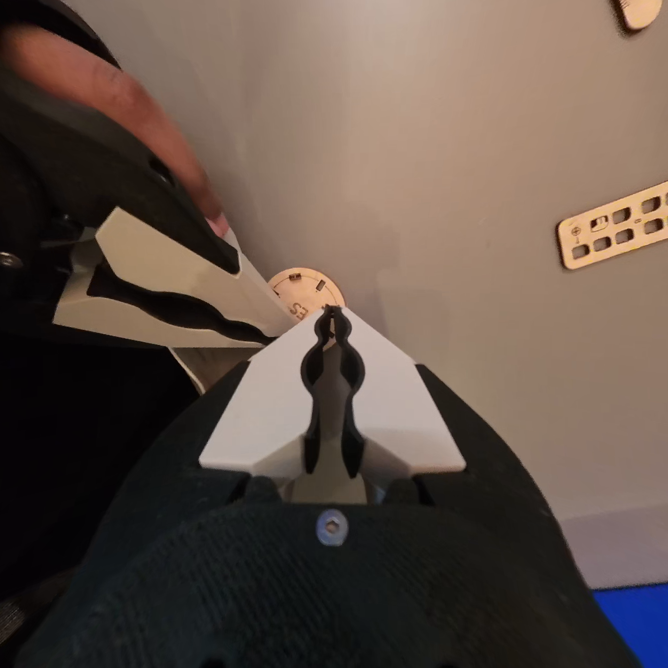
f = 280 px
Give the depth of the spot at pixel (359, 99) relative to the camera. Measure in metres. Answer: 0.134
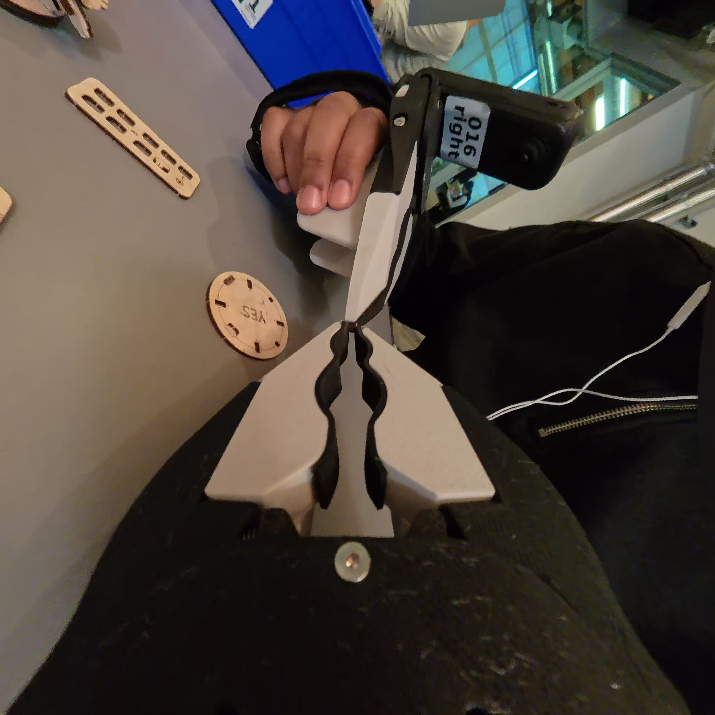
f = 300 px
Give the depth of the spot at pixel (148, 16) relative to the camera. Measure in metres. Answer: 0.189
